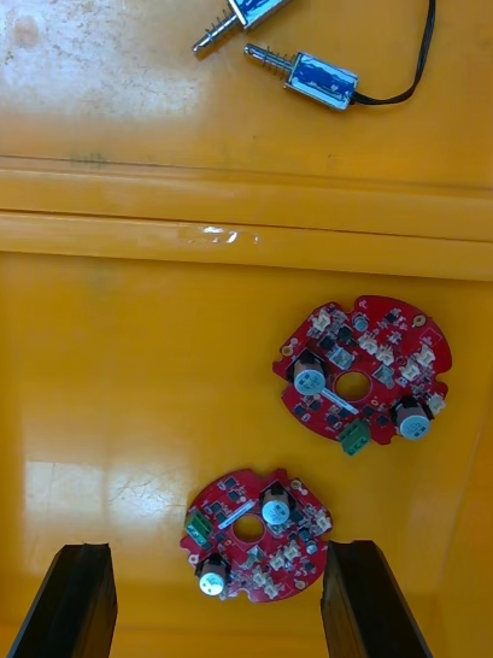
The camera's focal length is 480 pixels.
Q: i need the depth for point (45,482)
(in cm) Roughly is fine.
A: about 29cm
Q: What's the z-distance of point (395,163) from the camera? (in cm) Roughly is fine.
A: about 24cm
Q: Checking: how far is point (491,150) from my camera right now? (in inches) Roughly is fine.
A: about 9in
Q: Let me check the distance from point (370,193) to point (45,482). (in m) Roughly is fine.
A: about 0.25m
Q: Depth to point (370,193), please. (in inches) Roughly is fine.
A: about 7in
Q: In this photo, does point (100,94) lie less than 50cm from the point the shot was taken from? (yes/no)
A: yes
